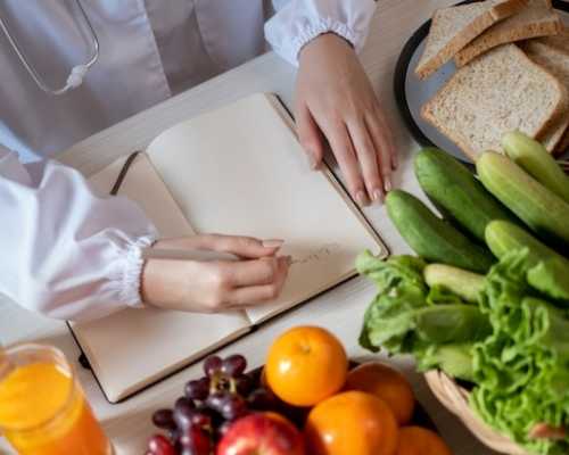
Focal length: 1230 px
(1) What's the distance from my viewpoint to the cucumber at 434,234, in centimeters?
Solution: 97
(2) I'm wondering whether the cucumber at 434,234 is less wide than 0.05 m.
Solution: yep
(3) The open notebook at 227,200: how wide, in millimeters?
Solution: 297
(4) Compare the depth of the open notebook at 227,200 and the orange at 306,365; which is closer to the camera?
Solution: orange
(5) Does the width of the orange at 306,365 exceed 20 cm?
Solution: nope
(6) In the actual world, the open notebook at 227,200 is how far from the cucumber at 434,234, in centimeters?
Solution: 28
